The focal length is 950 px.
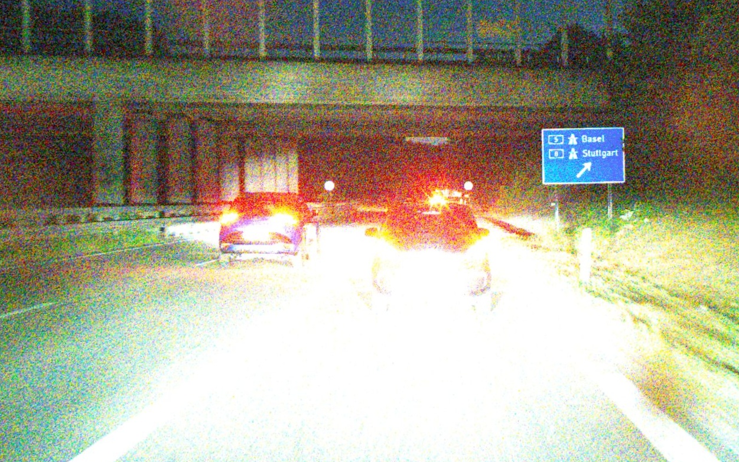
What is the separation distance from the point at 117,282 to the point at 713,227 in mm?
14351

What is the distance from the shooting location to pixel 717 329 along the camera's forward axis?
34.8ft

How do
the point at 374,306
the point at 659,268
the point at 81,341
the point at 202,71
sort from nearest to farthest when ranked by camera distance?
the point at 81,341 → the point at 374,306 → the point at 659,268 → the point at 202,71

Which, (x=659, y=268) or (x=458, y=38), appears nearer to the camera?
(x=659, y=268)

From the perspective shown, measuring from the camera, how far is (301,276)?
18.6 meters

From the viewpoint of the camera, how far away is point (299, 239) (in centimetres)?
2055

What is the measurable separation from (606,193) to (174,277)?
22369 millimetres

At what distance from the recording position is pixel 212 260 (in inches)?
907

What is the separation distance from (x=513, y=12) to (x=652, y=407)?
104 feet

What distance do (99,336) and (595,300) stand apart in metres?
6.12

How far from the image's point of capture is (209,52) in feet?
112

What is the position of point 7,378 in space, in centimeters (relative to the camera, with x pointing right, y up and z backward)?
(-298, -115, -805)

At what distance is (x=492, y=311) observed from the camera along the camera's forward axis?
12.0 m

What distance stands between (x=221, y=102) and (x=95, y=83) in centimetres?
516

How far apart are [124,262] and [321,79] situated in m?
14.6

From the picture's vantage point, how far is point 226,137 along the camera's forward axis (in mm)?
51686

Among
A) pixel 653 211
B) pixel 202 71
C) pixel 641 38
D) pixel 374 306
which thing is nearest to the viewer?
pixel 374 306

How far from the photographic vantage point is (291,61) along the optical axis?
3475 cm

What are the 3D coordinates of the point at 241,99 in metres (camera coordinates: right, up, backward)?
(-4.60, 4.51, -34.39)

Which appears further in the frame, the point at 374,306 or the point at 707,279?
the point at 707,279

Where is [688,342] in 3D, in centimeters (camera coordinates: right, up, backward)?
(307, -103, -911)

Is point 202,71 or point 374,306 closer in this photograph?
point 374,306

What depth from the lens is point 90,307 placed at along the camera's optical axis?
43.0 feet
